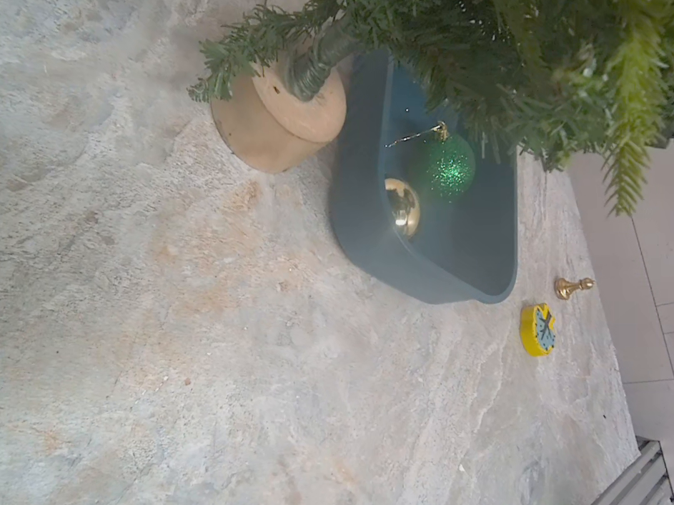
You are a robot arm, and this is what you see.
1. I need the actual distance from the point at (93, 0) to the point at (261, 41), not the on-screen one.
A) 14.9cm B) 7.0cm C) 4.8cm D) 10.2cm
D)
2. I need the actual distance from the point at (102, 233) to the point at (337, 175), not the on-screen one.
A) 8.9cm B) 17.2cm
B)
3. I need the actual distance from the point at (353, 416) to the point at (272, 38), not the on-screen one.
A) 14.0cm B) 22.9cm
B)
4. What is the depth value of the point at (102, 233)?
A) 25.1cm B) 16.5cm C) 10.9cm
A)
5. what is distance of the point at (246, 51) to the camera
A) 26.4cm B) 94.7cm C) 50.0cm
A)
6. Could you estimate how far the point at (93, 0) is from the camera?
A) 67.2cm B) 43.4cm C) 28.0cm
C)
